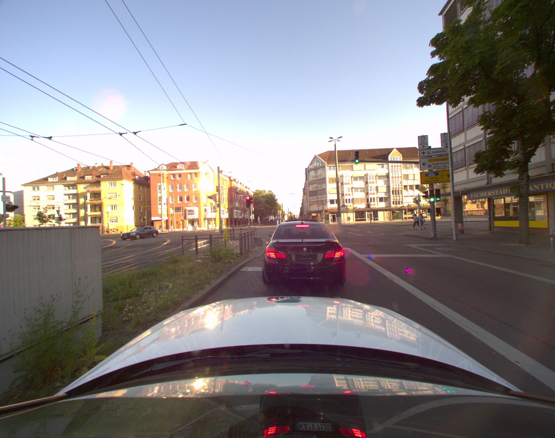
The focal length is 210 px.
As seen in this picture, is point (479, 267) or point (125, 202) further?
point (125, 202)

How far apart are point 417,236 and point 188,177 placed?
58.2 meters

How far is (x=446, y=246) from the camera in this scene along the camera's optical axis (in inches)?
390

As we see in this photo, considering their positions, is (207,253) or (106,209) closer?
(207,253)

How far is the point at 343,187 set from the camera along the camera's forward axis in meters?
56.8

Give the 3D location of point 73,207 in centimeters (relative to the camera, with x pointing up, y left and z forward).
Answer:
(303, 6086, 6094)

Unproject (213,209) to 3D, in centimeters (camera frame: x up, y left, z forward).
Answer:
(238, 1908, 5802)

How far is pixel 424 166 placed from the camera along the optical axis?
14.0 metres

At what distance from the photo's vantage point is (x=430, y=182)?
547 inches

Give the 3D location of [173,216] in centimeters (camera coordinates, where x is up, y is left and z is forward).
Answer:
(28, 3033, 5855)

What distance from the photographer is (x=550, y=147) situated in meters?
11.3

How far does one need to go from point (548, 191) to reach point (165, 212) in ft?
217

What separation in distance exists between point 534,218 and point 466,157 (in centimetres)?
676

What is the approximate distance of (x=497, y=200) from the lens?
14518mm

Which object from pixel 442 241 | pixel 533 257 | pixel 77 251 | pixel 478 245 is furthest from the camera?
pixel 442 241

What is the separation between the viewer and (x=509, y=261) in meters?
6.66

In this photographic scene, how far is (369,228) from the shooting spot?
24.8 metres

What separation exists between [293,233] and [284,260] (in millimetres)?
600

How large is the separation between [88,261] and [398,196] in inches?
2518

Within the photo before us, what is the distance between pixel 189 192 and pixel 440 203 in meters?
70.6

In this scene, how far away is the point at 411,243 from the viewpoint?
37.5 feet

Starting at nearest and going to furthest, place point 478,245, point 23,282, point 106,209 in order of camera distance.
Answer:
point 23,282 < point 478,245 < point 106,209

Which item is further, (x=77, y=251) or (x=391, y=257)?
(x=391, y=257)
